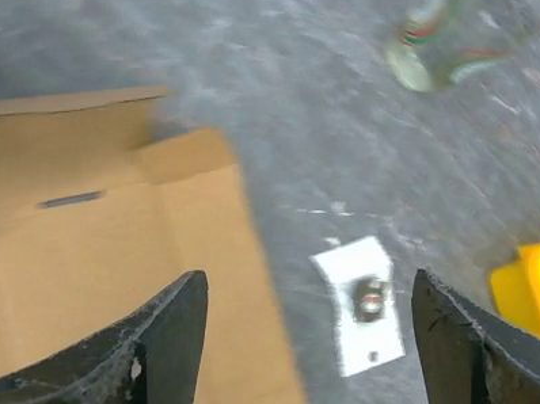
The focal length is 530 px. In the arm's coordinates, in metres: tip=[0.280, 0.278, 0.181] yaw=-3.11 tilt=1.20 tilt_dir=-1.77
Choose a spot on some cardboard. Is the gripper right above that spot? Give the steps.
Cardboard: at (69, 218)
Going straight down, the gripper lands at: (152, 321)
Error right in the image ≈ -0.047 m
Error up in the image ≈ 0.052 m
Image right, in the arm's axes = (cos(yaw), sin(yaw)) = (cos(-3.11), sin(-3.11)) = (-1.000, -0.032)
Image up, in the arm's axes = (-sin(yaw), cos(yaw)) = (0.032, -1.000)
Move = error right · image right + error up · image up = -0.047 · (-1.000, -0.032) + 0.052 · (0.032, -1.000) = (0.049, -0.050) m
Target = tip + move = (0.280, 0.278) + (0.049, -0.050) = (0.329, 0.228) m
Distance to move = √(0.049² + (-0.050)²) = 0.070 m
Lined up (within 0.02 m)? 0.070 ≥ 0.02, so no
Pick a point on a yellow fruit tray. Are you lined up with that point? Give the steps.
Yellow fruit tray: at (525, 293)
Going straight down, the gripper lands at: (152, 321)
Error right in the image ≈ 0.260 m
Error up in the image ≈ 0.024 m
Image right, in the arm's axes = (cos(yaw), sin(yaw)) = (cos(-3.11), sin(-3.11)) = (-1.000, -0.032)
Image up, in the arm's axes = (-sin(yaw), cos(yaw)) = (0.032, -1.000)
Move = error right · image right + error up · image up = 0.260 · (-1.000, -0.032) + 0.024 · (0.032, -1.000) = (-0.259, -0.032) m
Target = tip + move = (0.280, 0.278) + (-0.259, -0.032) = (0.021, 0.246) m
Distance to move = √((-0.259)² + (-0.032)²) = 0.261 m
Lined up (within 0.02 m)? 0.261 ≥ 0.02, so no
